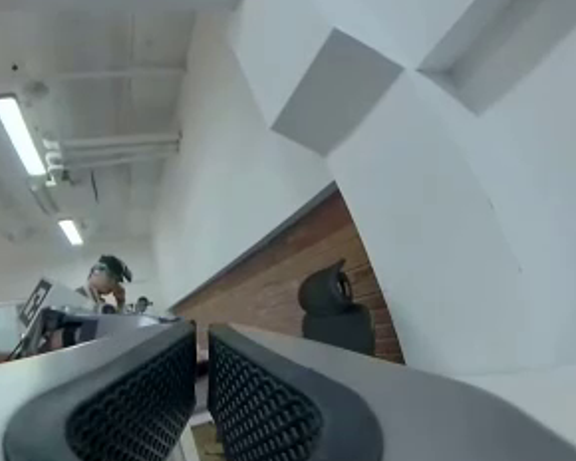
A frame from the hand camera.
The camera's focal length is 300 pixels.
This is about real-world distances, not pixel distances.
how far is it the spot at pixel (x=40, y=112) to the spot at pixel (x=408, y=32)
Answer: 286.3 cm.
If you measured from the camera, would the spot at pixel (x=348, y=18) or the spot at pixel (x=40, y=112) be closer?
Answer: The spot at pixel (x=348, y=18).
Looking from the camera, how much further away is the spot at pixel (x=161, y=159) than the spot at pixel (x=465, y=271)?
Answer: 259.7 cm.
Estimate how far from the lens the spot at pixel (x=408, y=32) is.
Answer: 65.4 cm.
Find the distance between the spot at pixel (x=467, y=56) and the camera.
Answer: 68.7 cm.
